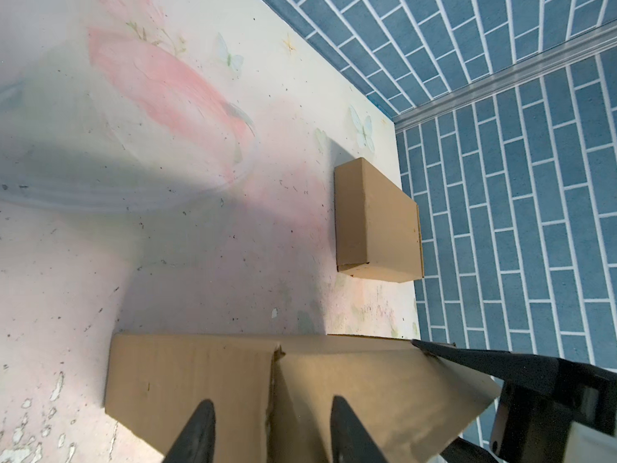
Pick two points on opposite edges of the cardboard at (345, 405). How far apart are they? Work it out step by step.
Real size ≈ 26.5 cm
Edges: (105, 404), (486, 407)
Size in pixels = √((486 - 105)² + (407 - 404)²) = 381 px
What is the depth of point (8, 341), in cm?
17.1
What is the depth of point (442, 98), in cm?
73.9
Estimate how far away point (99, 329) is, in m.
0.206
